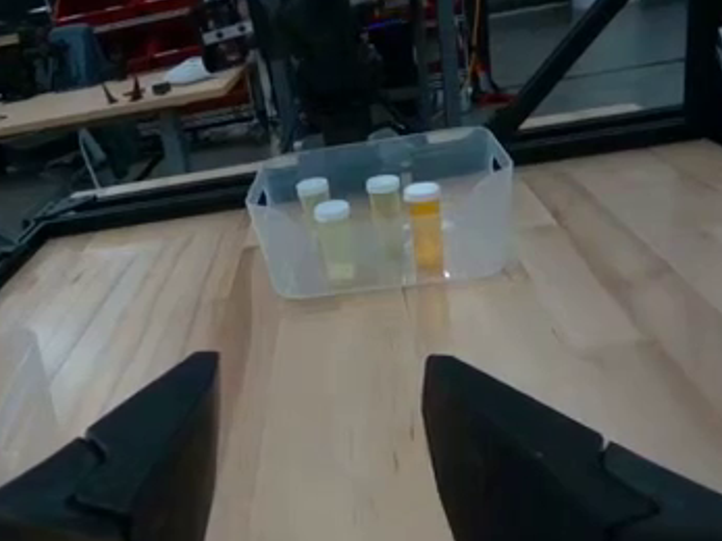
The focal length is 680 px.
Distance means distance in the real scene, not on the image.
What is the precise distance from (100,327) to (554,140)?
0.51m

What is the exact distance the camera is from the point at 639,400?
374 mm

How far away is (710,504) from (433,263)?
1.481 ft

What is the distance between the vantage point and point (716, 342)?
414mm

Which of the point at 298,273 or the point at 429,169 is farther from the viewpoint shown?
the point at 429,169

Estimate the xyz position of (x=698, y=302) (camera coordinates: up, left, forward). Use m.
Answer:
(-0.021, -0.212, 0.456)

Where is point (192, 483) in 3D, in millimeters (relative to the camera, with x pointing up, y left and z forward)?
(-27, 21, 82)

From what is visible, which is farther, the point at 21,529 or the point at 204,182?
the point at 204,182

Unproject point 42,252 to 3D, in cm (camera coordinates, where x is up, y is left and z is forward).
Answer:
(2.0, 35.2, 70.7)

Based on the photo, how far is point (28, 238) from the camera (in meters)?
0.72

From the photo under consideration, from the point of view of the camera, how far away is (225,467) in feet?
1.18

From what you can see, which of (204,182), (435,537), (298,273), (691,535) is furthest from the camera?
(204,182)

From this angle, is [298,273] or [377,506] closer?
[377,506]

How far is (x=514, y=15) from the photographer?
5.04 meters

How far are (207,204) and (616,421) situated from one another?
0.52 meters

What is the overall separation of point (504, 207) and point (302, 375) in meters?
0.19

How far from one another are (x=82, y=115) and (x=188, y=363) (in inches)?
90.33

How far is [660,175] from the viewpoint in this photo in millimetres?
668

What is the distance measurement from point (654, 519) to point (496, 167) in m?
0.49

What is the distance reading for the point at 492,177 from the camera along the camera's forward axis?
1.607 ft

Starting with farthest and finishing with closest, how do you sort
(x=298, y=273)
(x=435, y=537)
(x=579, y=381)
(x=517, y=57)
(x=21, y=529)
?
(x=517, y=57)
(x=298, y=273)
(x=579, y=381)
(x=435, y=537)
(x=21, y=529)

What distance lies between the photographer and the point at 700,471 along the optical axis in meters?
0.32

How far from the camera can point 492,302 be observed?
1.600 ft
